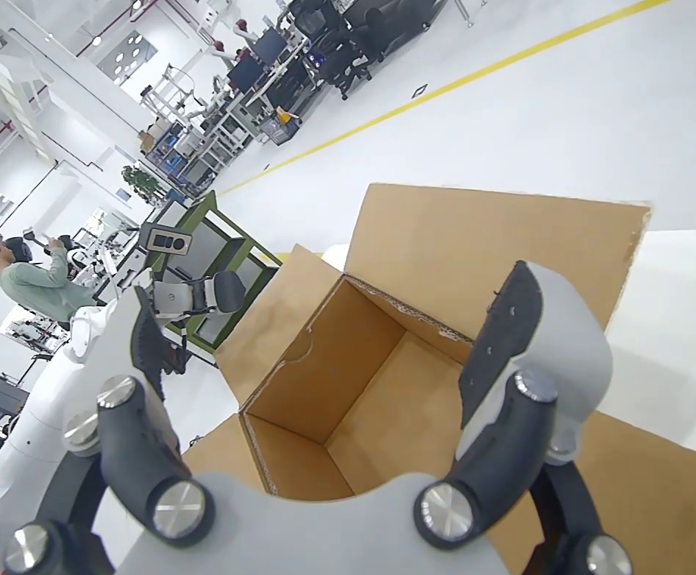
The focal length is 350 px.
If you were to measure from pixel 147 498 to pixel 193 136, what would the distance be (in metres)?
6.78

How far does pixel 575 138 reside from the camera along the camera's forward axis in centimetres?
150.1

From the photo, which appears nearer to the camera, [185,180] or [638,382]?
[638,382]

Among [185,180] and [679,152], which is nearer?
[679,152]

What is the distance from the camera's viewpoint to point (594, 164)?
136.6 cm

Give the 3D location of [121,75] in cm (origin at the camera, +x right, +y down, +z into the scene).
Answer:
(-409.3, -379.4, 575.4)

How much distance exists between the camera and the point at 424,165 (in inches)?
86.30

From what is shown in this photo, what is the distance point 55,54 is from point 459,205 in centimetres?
718.0

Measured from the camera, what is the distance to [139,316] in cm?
10.0

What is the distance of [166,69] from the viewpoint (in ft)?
19.27

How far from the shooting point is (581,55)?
1.77 meters

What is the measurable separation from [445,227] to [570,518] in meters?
0.28

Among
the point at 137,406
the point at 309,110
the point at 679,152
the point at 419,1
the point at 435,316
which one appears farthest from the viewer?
the point at 309,110

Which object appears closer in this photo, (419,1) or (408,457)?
(408,457)

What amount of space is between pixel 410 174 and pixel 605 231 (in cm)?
215.2

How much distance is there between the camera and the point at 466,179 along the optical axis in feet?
6.05

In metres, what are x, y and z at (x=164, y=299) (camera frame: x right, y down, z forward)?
(-0.242, 0.016, 0.444)

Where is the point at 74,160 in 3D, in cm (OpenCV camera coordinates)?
(-478.2, -220.3, 562.1)

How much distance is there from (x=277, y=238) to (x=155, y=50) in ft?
18.72

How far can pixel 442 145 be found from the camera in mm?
2195

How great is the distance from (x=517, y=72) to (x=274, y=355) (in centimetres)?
242.0

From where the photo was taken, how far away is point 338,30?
3.88 meters

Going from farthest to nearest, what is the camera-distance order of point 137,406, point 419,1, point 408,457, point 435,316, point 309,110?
1. point 309,110
2. point 419,1
3. point 408,457
4. point 435,316
5. point 137,406
